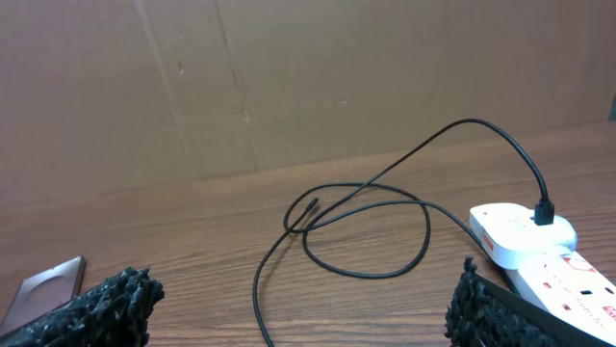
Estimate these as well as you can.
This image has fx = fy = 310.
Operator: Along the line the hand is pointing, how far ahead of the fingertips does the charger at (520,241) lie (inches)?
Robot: approximately 6.2 inches
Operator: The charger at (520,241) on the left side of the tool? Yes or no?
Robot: no
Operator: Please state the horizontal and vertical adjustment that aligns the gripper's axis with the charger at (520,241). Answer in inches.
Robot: 7.5 inches to the right, 4.0 inches down
